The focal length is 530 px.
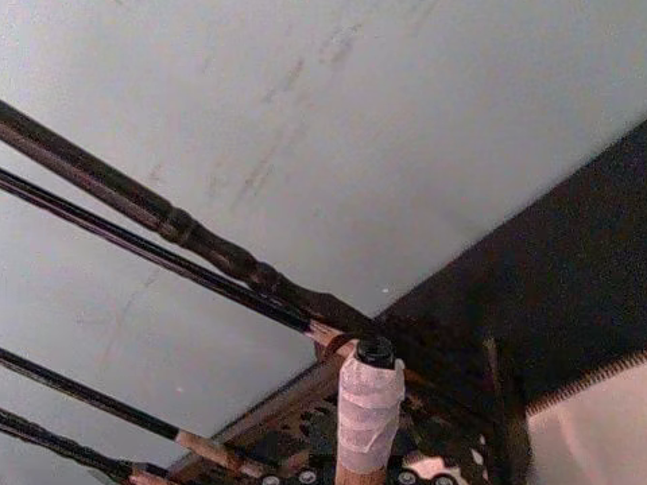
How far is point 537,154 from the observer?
348 mm

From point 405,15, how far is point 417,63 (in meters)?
0.029

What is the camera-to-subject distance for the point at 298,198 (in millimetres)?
397

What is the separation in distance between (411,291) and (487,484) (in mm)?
217

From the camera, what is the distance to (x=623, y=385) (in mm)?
235

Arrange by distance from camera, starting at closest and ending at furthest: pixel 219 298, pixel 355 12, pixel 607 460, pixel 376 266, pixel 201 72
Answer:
pixel 607 460 < pixel 355 12 < pixel 201 72 < pixel 376 266 < pixel 219 298

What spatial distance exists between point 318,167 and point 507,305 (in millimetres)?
157

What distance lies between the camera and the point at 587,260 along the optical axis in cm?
29.7

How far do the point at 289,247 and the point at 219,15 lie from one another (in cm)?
18.4

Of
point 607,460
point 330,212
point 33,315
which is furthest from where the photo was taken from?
point 33,315

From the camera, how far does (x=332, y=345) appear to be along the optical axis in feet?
0.719

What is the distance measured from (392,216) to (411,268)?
0.189ft

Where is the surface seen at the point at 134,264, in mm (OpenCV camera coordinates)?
(-167, 20, 469)

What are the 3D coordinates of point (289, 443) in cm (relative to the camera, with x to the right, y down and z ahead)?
(-2.1, 12.1, 31.4)

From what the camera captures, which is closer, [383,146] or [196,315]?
[383,146]

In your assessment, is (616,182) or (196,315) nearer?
(616,182)

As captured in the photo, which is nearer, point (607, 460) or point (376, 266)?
point (607, 460)

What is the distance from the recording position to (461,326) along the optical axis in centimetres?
36.3

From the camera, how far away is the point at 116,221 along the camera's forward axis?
0.434m

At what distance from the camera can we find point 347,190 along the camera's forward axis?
387 mm

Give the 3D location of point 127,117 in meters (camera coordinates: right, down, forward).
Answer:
(-0.134, -0.085, 0.366)

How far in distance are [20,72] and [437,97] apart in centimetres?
27.1

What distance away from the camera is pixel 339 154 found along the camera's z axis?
36.7 cm
